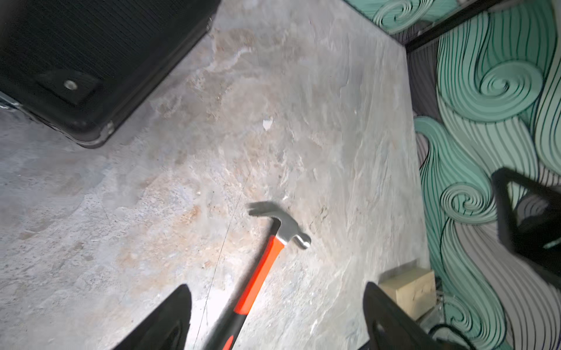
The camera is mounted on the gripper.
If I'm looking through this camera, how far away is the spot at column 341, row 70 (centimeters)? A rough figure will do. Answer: ~43 centimeters
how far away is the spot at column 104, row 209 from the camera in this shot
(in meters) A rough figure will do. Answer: ~0.19 meters
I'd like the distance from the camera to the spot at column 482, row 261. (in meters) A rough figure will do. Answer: ~0.56 meters
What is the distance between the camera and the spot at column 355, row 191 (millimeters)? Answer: ~422 millimeters
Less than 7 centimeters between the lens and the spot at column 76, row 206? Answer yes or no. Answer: no
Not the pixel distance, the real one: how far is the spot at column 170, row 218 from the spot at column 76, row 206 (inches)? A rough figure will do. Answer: ~3 inches
